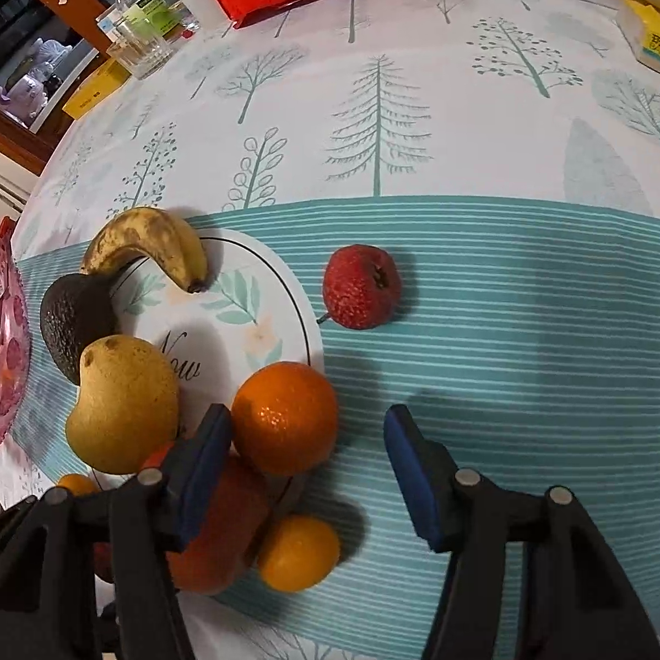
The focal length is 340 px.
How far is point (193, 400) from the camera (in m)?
0.173
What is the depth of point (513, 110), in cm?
14.4
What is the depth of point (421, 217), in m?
0.151
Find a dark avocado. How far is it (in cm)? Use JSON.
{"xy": [78, 315], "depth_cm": 17.7}
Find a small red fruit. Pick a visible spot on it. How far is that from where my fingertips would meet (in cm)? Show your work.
Where the fingertips would meet: pixel (310, 416), depth ≈ 12.9 cm
Small red fruit: pixel (362, 283), depth ≈ 12.1 cm
Ahead = object depth − fingertip depth = 12.1 − 12.9 = -0.8 cm
Right of the fingertips ≈ 1.9 cm
Down from the fingertips ≈ -5.1 cm
Distance = √(ahead² + right² + down²) = √((-0.8)² + 1.9² + (-5.1)²) = 5.5 cm
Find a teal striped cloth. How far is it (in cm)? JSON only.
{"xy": [571, 345], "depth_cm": 10.9}
